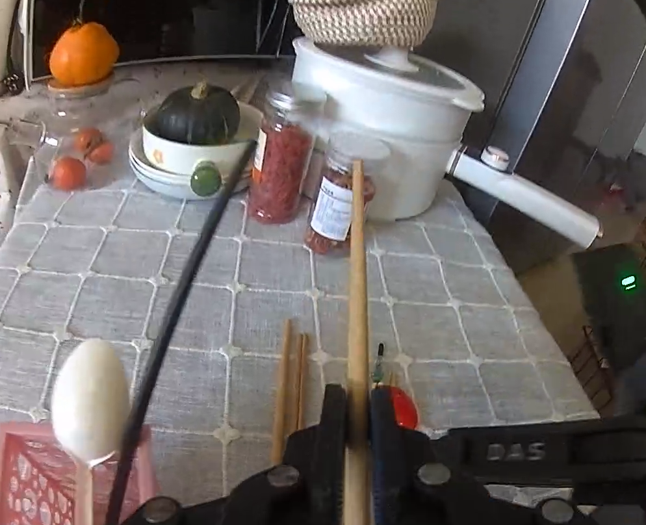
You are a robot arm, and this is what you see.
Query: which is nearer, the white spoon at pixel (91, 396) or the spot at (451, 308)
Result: Looks like the white spoon at pixel (91, 396).
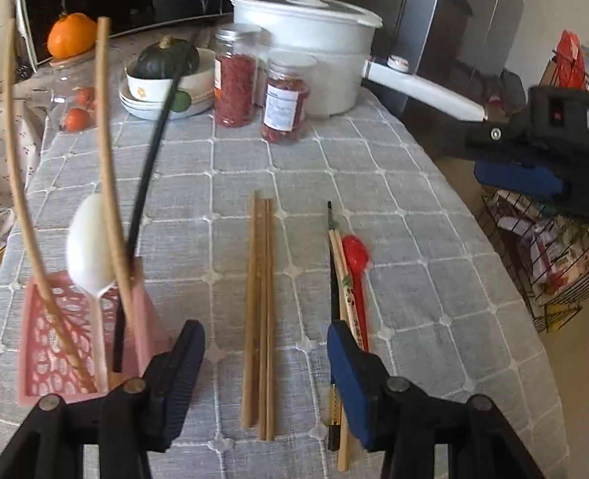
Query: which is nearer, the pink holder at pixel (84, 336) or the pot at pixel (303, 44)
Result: Looks like the pink holder.
